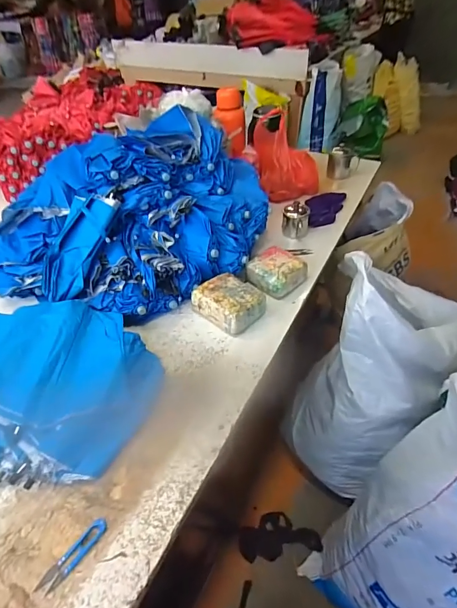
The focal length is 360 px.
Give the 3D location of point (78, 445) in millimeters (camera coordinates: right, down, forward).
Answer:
(-264, 248, 639)

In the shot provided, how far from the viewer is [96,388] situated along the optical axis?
0.68 meters

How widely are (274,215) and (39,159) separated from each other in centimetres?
86.0

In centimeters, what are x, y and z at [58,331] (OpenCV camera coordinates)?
(-36.0, 5.8, 77.3)

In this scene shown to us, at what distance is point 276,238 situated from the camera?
1.15 m

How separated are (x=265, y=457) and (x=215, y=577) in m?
0.39

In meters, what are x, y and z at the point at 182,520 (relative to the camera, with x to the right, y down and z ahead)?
(-0.073, 0.344, 0.576)

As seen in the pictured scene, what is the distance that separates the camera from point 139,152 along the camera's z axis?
1.00 metres

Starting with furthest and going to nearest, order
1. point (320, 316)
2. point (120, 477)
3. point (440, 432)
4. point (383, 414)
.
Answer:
point (320, 316)
point (383, 414)
point (440, 432)
point (120, 477)

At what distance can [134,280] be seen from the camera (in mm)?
895

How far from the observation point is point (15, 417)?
657mm

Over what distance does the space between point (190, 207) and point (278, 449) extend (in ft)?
3.05

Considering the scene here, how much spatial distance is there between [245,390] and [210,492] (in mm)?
643

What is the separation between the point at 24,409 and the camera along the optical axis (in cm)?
66.7

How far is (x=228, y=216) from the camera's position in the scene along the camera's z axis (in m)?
0.95

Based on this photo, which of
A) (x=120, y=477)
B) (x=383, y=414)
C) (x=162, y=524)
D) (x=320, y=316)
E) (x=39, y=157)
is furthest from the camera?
(x=320, y=316)

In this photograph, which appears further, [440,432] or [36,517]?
[440,432]

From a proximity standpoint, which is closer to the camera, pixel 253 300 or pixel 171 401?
pixel 171 401

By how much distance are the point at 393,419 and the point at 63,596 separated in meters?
0.88

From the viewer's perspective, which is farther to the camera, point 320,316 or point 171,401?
point 320,316

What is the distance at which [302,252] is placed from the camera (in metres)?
1.06

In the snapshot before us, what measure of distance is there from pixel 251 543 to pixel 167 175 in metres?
1.18

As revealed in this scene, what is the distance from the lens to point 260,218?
3.343ft
